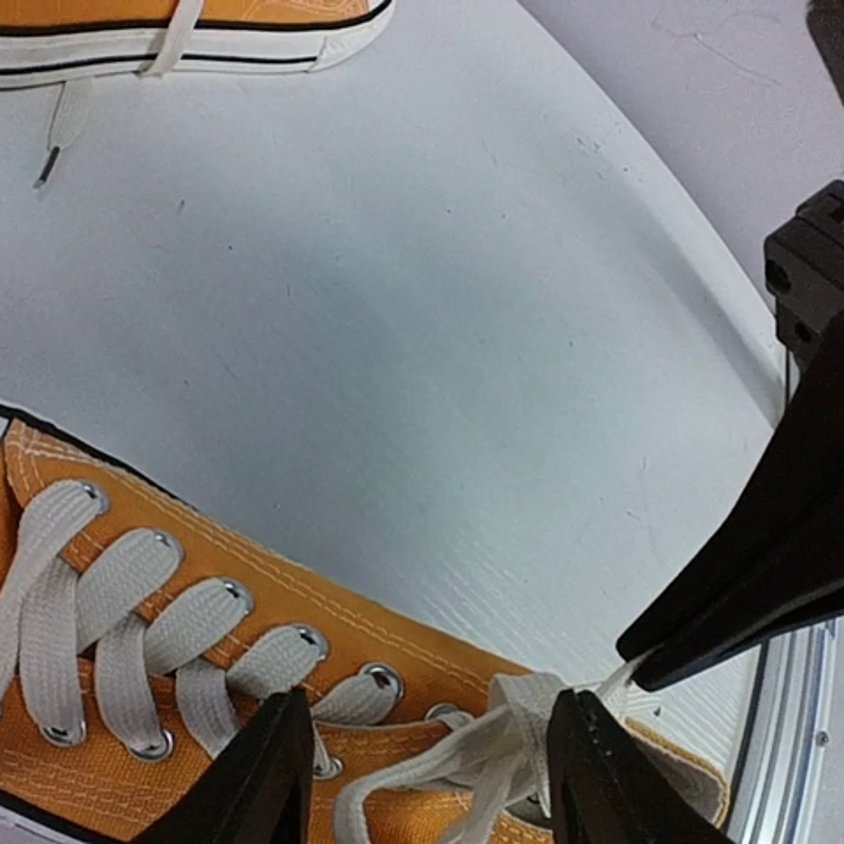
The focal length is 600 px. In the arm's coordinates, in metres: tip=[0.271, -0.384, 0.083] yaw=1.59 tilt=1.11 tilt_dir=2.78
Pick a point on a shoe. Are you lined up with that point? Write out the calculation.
Shoe: at (92, 633)
Where the gripper would land if it went straight down: (391, 715)
Offset right in the picture ≈ -0.056 m
Offset up in the picture ≈ 0.008 m
Picture right, in the arm's axes = (cos(yaw), sin(yaw)) = (cos(1.59), sin(1.59)) = (-0.019, 1.000)
Picture up, in the arm's axes = (-sin(yaw), cos(yaw)) = (-1.000, -0.019)
Move = offset right × picture right + offset up × picture up = -0.056 × (-0.019, 1.000) + 0.008 × (-1.000, -0.019) = (-0.007, -0.056) m
Target = tip + move = (0.271, -0.384) + (-0.007, -0.056) = (0.264, -0.440) m
Distance to move = √((-0.007)² + (-0.056)²) = 0.056 m
Lined up (within 0.02 m)? 0.056 ≥ 0.02, so no
